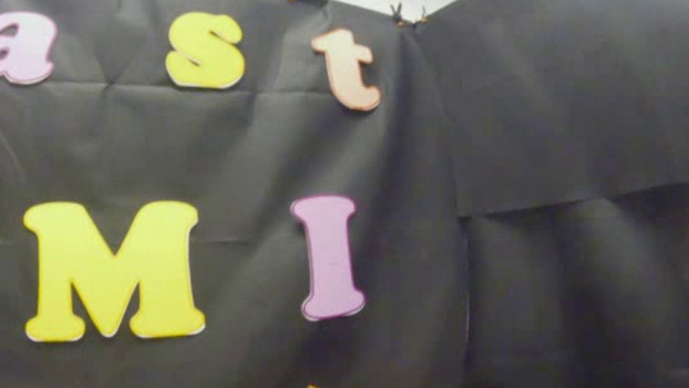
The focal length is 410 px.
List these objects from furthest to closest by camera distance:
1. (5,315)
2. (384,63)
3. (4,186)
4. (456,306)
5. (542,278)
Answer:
(384,63), (456,306), (542,278), (4,186), (5,315)

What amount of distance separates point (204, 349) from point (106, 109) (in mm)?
603

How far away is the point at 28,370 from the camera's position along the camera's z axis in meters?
0.494

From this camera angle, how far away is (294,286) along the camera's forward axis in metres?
0.819

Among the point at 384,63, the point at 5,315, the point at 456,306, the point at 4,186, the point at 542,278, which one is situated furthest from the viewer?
the point at 384,63

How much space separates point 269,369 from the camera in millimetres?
746

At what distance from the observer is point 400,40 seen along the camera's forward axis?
1266 millimetres

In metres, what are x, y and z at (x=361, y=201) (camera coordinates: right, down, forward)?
(0.041, 0.018, 0.969)

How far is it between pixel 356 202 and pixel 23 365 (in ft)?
2.641

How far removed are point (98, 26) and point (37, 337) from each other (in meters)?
0.817

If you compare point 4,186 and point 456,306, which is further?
point 456,306

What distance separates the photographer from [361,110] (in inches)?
42.47

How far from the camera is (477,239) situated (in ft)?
3.392

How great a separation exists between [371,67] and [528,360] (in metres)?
0.972

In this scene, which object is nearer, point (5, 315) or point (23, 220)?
point (5, 315)

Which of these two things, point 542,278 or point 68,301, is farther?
point 542,278

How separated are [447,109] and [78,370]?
119.4 centimetres

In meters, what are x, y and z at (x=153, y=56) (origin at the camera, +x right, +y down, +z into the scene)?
(-0.410, -0.380, 0.833)

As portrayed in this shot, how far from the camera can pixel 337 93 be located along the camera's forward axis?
3.465 feet

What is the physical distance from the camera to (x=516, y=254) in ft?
3.053

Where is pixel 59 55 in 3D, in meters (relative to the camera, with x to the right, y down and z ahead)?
(-0.591, -0.384, 0.706)

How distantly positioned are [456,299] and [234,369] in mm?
596

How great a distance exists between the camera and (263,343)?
2.472ft
